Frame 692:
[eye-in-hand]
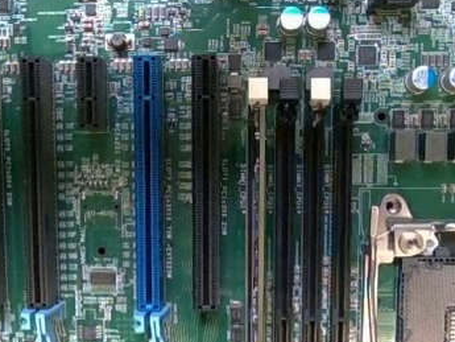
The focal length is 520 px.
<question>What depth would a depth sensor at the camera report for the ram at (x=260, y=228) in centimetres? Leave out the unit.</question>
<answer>18.4</answer>
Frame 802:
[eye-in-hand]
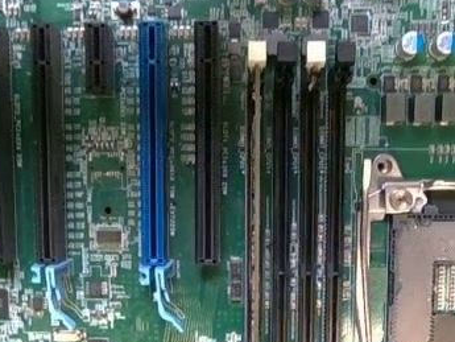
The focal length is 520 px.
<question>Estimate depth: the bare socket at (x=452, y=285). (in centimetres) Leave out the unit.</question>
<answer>20.0</answer>
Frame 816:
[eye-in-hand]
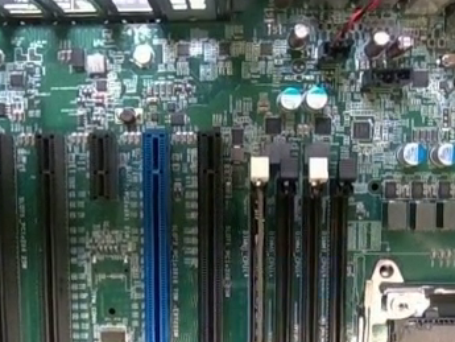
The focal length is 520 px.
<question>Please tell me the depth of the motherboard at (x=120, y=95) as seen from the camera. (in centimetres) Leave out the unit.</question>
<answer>20.2</answer>
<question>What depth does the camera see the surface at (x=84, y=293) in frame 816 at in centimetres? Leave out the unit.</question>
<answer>20.0</answer>
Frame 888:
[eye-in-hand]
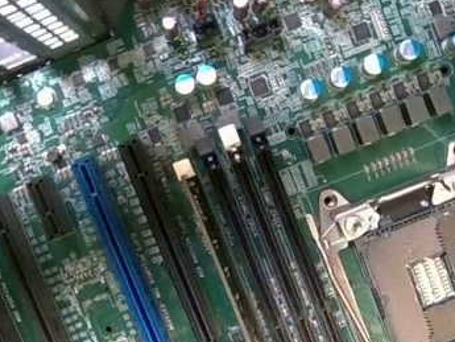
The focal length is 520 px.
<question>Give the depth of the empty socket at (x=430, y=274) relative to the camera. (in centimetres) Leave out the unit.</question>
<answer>21.4</answer>
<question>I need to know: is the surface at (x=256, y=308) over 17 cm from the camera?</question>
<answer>Yes</answer>
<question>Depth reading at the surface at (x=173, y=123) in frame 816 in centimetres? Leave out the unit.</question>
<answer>20.0</answer>
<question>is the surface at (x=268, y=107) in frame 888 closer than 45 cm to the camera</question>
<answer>Yes</answer>
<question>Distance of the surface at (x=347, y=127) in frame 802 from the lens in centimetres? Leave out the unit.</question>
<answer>20.2</answer>
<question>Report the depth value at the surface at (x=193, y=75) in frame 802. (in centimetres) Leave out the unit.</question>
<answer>20.3</answer>
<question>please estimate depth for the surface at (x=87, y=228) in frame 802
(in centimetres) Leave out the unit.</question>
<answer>20.2</answer>
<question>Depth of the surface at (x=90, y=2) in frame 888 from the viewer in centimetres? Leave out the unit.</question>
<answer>19.9</answer>
